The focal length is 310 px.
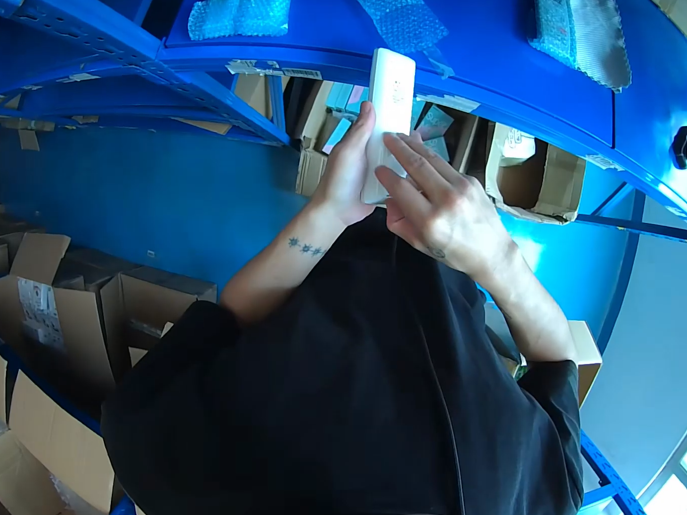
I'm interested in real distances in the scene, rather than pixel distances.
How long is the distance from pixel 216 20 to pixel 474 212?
361mm

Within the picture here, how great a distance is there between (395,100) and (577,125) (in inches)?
10.81

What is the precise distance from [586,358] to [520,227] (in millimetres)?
762

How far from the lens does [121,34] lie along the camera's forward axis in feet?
0.751

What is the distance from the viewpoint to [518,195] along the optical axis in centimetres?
120.0

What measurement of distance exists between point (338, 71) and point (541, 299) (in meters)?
0.354

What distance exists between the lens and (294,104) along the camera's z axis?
46.98 inches

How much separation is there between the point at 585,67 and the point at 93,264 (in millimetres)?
1807

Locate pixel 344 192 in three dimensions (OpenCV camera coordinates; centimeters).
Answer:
(0.1, -5.8, 27.6)

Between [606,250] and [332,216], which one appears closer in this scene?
[332,216]

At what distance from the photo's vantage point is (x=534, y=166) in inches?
43.76

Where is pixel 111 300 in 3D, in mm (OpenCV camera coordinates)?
(-1157, 233, 1223)

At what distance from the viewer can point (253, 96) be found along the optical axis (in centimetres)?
92.7

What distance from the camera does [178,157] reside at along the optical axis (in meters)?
1.313

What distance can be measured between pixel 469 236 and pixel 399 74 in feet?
0.571

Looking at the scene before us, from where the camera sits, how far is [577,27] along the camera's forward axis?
24.6 cm

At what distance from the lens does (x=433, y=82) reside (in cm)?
31.3

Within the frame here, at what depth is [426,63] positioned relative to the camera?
29.7cm

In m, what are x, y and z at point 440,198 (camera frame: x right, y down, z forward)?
(0.077, -0.046, 0.233)
